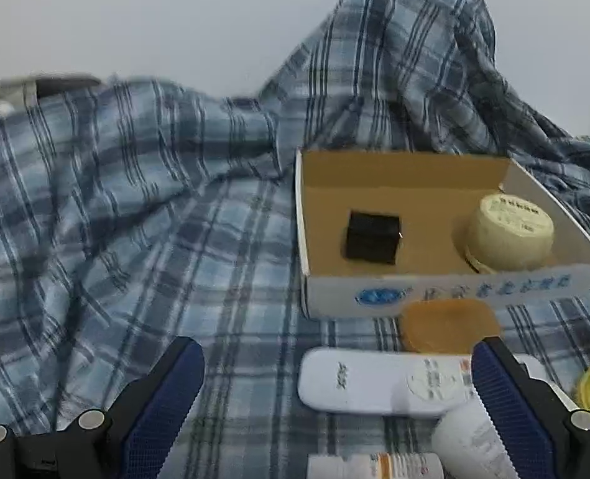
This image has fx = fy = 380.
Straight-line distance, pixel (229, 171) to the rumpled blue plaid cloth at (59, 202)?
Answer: Approximately 16.6cm
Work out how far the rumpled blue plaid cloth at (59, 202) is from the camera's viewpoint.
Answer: Approximately 29.8cm
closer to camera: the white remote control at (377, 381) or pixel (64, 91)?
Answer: The white remote control at (377, 381)
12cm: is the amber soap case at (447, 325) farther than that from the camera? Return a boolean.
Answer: True
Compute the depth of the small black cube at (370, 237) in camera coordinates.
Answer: Approximately 27.8cm
